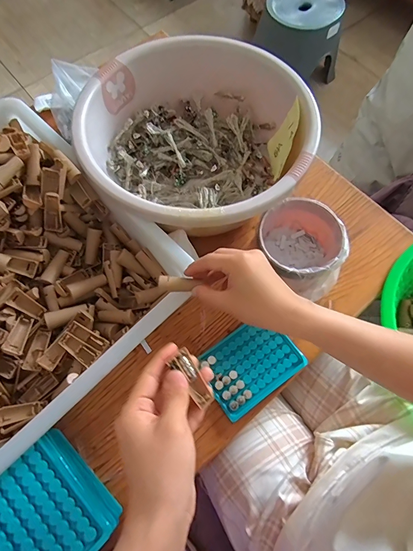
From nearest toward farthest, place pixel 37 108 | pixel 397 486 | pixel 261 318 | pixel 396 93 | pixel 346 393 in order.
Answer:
pixel 261 318 → pixel 397 486 → pixel 346 393 → pixel 37 108 → pixel 396 93

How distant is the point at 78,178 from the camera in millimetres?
434

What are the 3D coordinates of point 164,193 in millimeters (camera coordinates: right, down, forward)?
(-68, -133, 546)

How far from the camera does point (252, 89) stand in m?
0.539

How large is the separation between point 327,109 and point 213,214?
4.029 feet

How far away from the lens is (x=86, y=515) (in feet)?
1.085

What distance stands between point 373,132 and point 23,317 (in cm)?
99.6

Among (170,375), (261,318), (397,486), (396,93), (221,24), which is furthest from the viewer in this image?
(221,24)

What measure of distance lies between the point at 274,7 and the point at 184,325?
1196 millimetres

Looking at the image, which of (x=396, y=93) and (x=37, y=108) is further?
(x=396, y=93)

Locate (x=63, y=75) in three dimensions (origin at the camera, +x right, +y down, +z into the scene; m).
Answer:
(-0.238, -0.332, 0.561)

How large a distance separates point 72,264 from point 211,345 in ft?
0.732

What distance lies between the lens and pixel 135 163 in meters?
0.538

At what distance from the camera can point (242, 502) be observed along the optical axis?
1.410 feet

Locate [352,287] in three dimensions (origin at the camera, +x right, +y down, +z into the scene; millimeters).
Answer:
(221, 18, 508)

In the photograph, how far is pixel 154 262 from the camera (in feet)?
1.447

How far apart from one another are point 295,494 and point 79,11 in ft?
6.153

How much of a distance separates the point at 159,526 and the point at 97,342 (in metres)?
0.220

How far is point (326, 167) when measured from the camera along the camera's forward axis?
1.927 feet

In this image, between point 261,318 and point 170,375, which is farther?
point 261,318

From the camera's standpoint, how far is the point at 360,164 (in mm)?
1058

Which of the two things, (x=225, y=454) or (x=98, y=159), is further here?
(x=98, y=159)

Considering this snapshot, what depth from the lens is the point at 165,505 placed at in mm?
214
